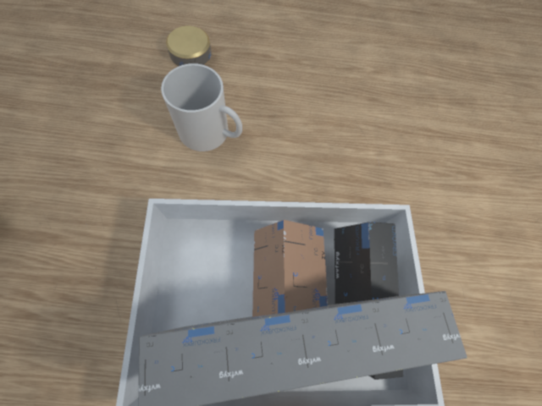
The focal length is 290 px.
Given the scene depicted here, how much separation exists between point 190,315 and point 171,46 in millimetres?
492

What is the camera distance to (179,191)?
50.0cm

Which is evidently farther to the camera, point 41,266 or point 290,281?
point 41,266

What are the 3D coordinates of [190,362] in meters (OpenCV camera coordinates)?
(-0.067, 0.133, 0.244)

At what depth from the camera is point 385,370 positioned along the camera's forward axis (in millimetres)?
251

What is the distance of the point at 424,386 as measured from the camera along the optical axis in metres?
0.376

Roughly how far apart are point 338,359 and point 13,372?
1.441 feet

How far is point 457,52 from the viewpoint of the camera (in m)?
0.661

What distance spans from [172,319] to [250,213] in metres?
0.192

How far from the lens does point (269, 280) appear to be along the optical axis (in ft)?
1.260

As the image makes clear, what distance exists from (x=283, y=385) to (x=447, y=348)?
0.150 metres

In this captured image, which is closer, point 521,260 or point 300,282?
point 300,282

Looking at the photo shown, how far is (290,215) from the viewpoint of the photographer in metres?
0.461

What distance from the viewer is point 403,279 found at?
43.5 centimetres

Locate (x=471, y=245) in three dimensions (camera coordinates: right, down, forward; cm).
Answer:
(34.3, 7.3, 50.1)

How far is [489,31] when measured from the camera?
27.25 inches

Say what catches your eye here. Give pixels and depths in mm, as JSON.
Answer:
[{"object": "box", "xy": [295, 349], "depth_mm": 252}, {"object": "can", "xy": [189, 46], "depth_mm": 569}, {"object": "mug", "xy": [196, 96], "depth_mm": 520}]

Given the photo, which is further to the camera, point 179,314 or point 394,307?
point 179,314
